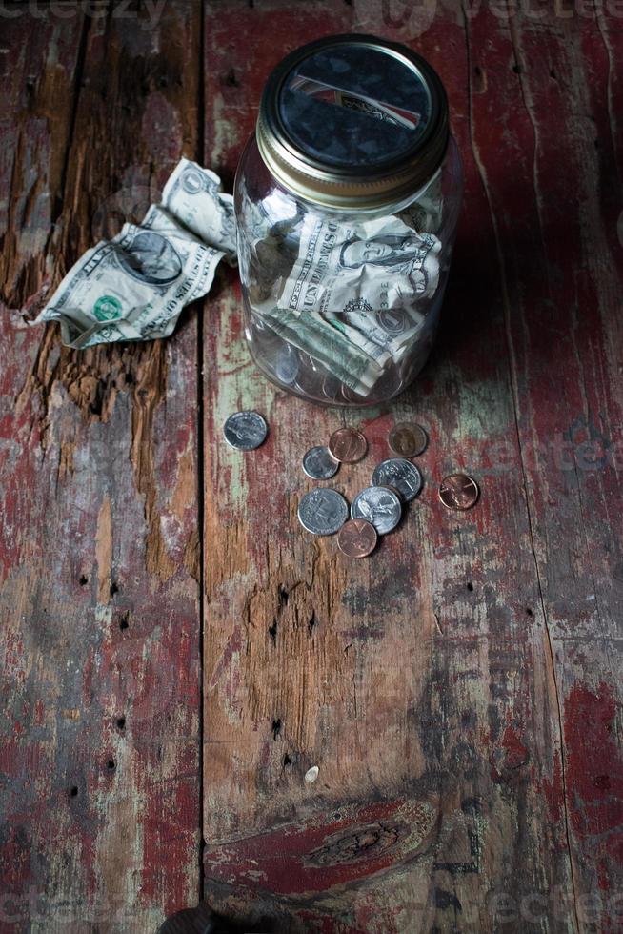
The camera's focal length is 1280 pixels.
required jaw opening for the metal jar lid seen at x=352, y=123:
75 mm
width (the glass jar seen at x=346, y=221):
92 mm
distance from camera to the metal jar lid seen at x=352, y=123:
505 mm
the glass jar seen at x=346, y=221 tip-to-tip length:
156 mm
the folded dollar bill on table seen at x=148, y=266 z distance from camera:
642 mm
